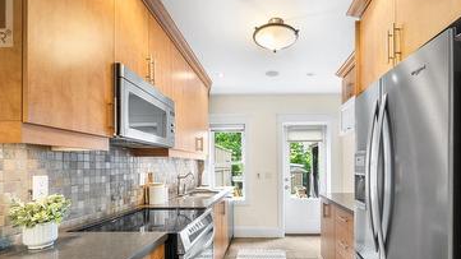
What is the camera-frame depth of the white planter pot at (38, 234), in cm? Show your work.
Edge pixels: (21, 239), (58, 233)
Actual size across the view ≈ 15.8 cm
Size in pixels = √((58 - 21)² + (239 - 233)²) = 37 px
Focal length ≈ 300 px
Depth = focal length · actual size / size in pixels = 300 · 15.8 / 37 = 128.1 cm
